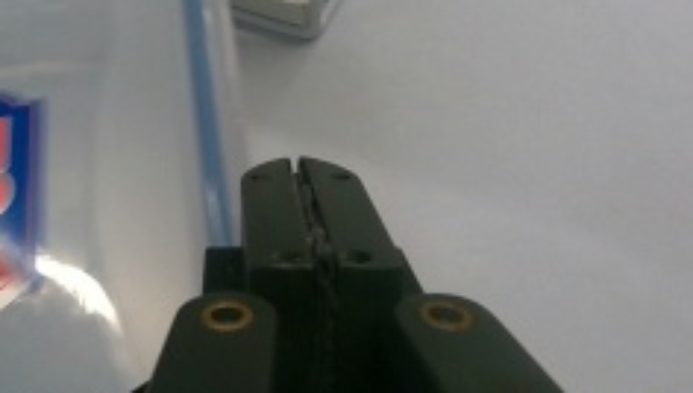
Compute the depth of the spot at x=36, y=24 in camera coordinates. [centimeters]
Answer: 13.2 centimeters, roughly.
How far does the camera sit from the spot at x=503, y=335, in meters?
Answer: It's roughly 0.073 meters from the lens.
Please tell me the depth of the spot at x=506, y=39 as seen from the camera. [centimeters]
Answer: 23.2 centimeters, roughly.
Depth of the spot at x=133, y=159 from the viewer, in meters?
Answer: It's roughly 0.119 meters from the lens.
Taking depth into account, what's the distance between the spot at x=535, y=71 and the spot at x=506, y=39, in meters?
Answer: ~0.016 meters
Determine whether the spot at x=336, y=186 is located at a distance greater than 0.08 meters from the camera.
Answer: yes
